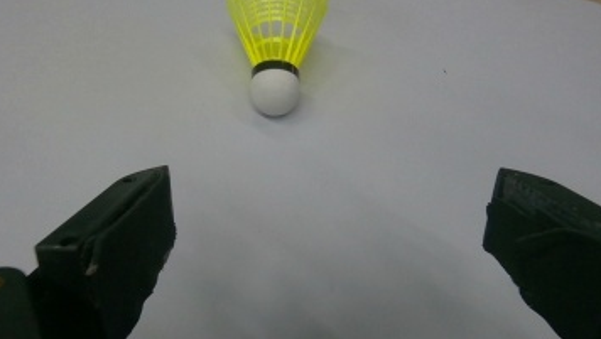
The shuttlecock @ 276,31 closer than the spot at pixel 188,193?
Nope
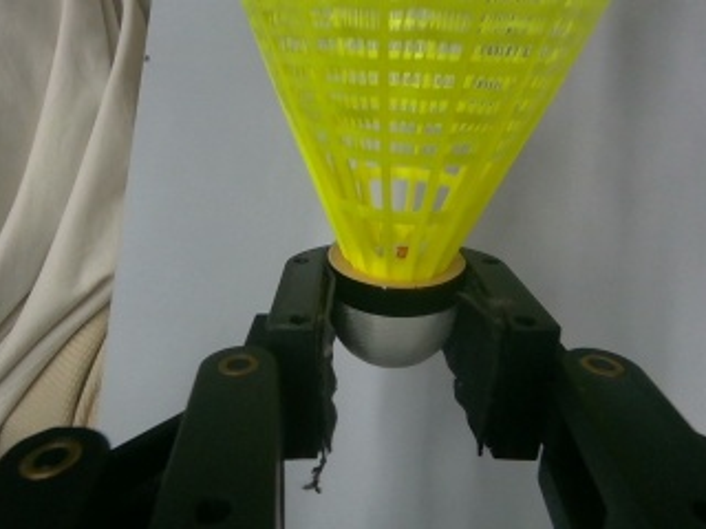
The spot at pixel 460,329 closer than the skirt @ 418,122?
Nope
